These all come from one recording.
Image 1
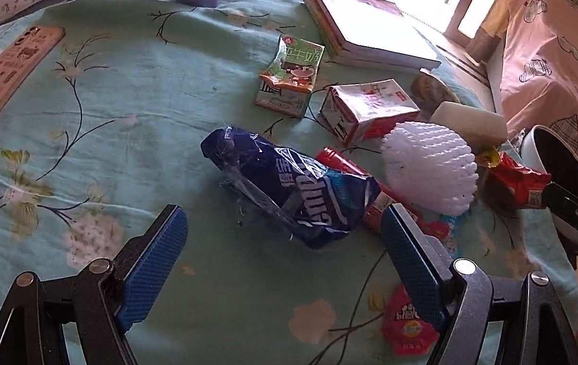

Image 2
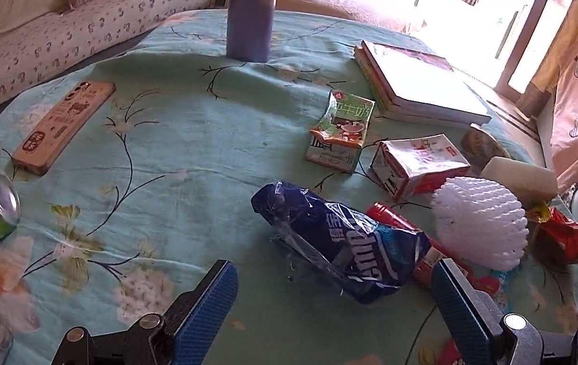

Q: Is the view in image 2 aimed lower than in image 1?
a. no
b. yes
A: a. no
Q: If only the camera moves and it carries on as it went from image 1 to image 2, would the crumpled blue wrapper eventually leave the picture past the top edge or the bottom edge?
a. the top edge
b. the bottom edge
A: b. the bottom edge
